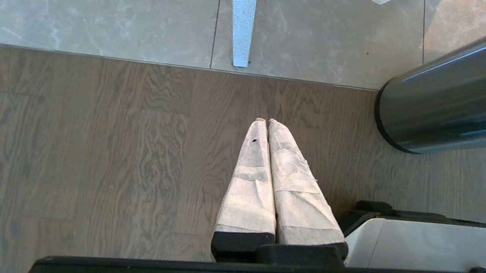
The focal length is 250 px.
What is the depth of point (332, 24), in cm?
71.6
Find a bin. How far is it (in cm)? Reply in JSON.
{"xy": [436, 105], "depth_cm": 51.8}
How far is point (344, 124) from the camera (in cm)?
68.8
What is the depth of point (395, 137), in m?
0.665
